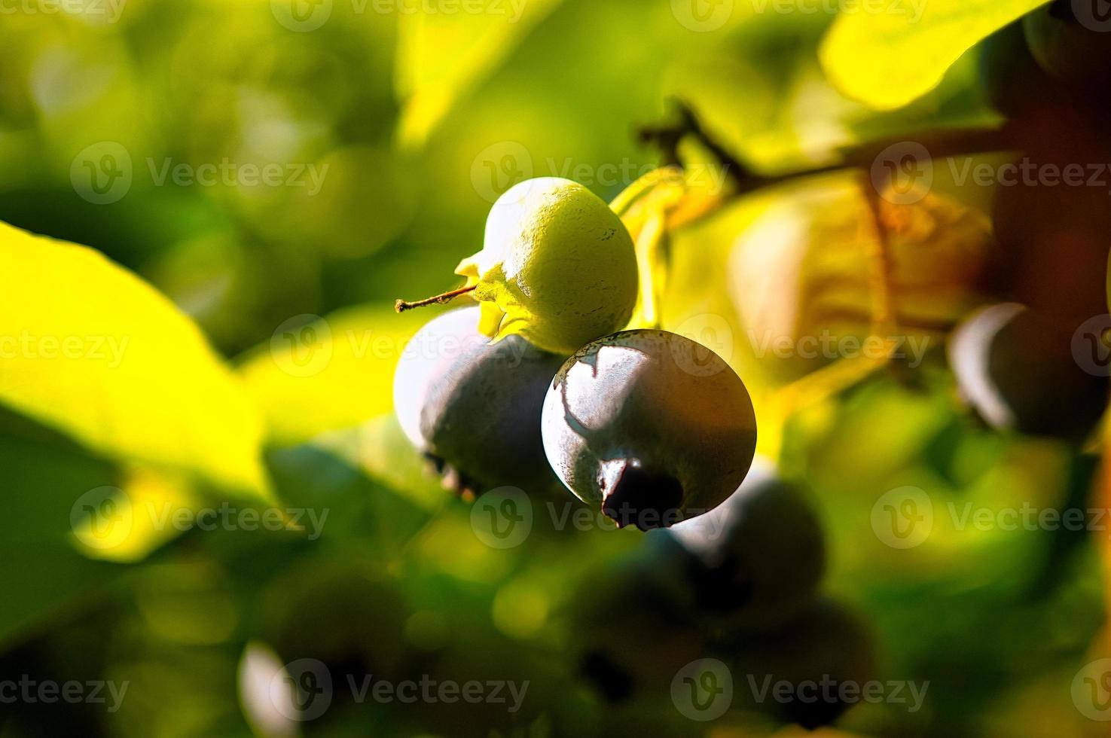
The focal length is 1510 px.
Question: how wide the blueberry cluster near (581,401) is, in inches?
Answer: It's about 0.9 inches across.

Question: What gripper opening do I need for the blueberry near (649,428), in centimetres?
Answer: About 1.4 centimetres.

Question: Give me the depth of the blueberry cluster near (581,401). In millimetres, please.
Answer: The depth is 98 millimetres.

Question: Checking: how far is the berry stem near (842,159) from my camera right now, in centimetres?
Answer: 12.3 centimetres from the camera.

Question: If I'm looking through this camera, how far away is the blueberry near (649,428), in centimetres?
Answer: I'd estimate 9.7 centimetres.

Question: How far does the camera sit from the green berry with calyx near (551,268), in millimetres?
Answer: The camera is 100 millimetres from the green berry with calyx near (551,268).

